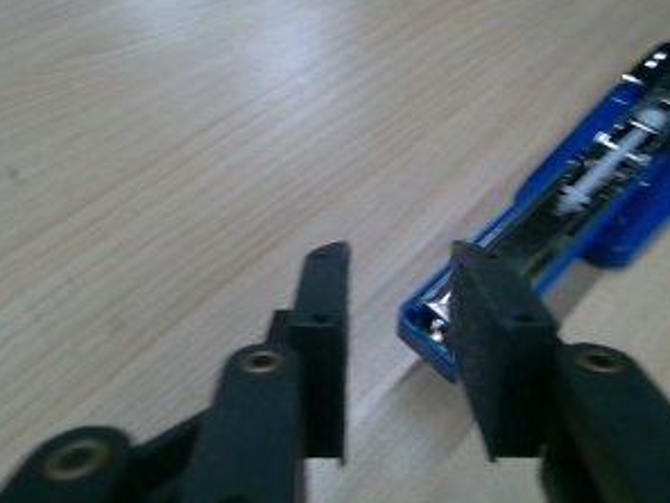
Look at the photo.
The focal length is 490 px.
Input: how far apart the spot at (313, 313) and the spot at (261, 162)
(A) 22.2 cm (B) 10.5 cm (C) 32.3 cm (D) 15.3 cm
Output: (D)
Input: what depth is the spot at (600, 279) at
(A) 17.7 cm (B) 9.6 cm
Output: (A)
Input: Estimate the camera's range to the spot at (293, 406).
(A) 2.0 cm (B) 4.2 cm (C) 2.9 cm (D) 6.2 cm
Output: (D)
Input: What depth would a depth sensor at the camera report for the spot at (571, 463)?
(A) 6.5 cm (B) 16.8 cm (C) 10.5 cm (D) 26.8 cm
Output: (A)
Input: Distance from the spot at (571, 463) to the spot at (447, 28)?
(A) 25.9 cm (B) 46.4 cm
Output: (A)
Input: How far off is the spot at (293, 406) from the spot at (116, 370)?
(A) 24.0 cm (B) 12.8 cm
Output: (B)
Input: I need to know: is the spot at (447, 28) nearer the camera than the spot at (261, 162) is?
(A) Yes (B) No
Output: (B)
